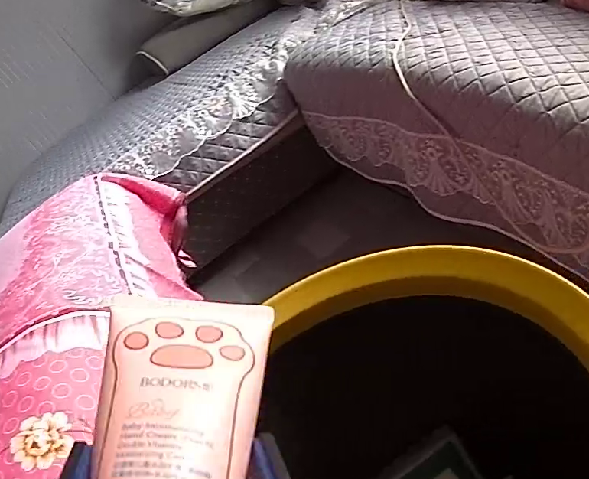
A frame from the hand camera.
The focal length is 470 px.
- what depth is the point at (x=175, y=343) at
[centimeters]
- around 11.4 centimeters
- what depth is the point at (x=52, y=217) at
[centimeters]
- around 56.4 centimeters
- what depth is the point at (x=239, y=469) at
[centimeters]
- around 9.8 centimeters
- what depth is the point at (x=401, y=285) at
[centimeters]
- around 26.0 centimeters
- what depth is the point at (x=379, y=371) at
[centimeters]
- around 29.2 centimeters
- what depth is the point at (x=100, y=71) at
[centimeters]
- around 181.8 centimeters
